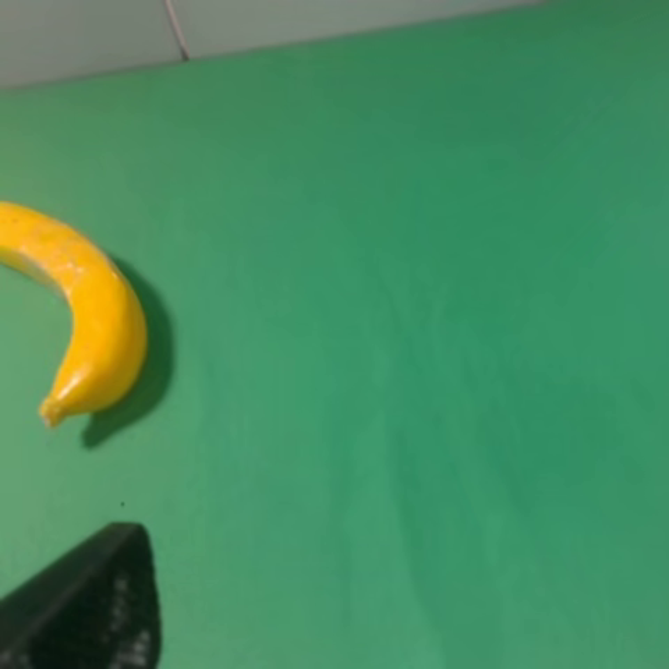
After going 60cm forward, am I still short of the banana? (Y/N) N
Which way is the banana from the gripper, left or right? left
